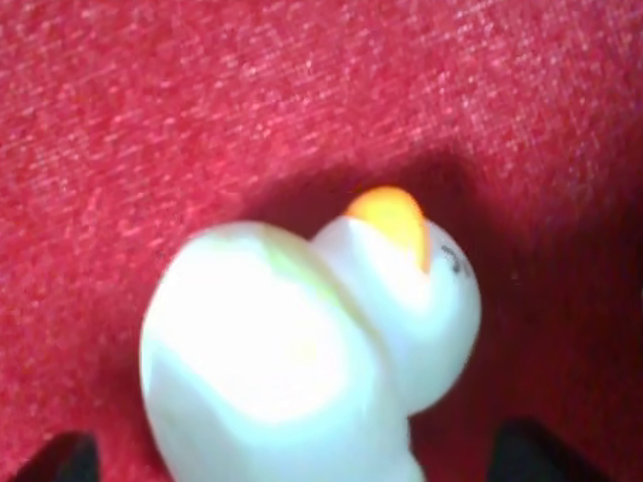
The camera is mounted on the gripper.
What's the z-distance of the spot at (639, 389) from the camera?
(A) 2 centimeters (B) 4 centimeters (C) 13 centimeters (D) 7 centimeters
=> C
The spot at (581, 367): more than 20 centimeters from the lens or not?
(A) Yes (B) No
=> B
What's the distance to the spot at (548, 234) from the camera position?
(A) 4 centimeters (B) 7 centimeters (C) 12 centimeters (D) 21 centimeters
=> C
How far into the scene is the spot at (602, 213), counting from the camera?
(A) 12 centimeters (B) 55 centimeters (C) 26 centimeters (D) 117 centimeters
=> A
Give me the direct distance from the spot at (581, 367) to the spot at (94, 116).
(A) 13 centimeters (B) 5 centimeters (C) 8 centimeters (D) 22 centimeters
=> C
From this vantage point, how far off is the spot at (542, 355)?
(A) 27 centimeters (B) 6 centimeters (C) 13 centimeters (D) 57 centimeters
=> C
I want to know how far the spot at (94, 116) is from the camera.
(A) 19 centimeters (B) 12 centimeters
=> B
